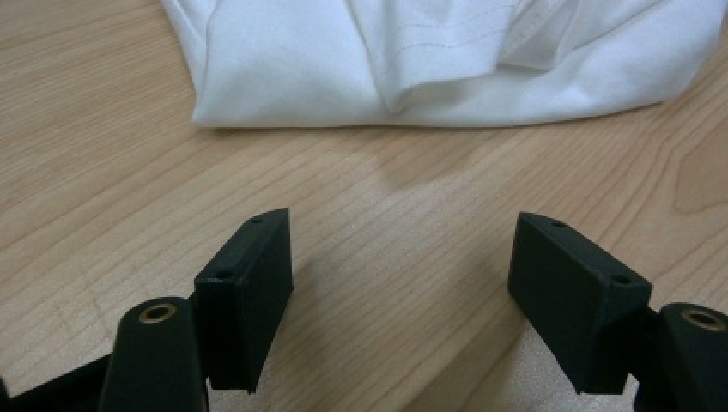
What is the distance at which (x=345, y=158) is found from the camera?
0.129 m

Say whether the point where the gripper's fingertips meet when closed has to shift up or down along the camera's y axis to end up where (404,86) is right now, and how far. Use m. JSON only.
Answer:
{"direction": "up", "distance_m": 0.044}

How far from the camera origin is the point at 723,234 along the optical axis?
116 mm

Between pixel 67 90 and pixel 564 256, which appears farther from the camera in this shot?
pixel 67 90

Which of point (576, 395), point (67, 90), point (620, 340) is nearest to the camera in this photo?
point (620, 340)

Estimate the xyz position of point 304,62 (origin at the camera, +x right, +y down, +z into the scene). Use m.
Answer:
(-0.019, -0.046, 0.119)

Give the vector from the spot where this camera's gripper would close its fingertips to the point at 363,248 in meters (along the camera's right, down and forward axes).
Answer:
(-0.010, 0.005, -0.001)

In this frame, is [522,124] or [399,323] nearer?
[399,323]

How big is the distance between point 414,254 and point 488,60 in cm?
6.4

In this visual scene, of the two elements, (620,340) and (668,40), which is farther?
(668,40)

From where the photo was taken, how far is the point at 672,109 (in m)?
0.143

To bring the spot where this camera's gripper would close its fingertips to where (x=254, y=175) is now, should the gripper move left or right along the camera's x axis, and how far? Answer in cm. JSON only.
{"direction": "left", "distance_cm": 4.6}

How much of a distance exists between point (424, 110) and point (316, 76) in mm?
38

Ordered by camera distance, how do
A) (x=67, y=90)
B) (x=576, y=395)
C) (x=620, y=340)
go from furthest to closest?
(x=67, y=90) > (x=576, y=395) > (x=620, y=340)

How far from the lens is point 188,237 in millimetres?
113

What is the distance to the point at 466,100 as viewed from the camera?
13.0 cm

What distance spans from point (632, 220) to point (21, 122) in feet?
0.708

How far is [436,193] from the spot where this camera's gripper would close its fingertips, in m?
0.021

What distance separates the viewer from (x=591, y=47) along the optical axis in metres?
0.132

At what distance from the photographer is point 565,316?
72 millimetres

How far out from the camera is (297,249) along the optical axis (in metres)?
0.112

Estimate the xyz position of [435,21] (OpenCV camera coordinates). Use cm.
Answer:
(2.2, -5.7, 11.5)

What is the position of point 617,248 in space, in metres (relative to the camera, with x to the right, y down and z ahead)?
(0.077, 0.013, 0.113)

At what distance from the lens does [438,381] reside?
3.70 inches

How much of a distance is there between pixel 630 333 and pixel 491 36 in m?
0.090

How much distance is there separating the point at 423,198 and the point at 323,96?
0.153 ft
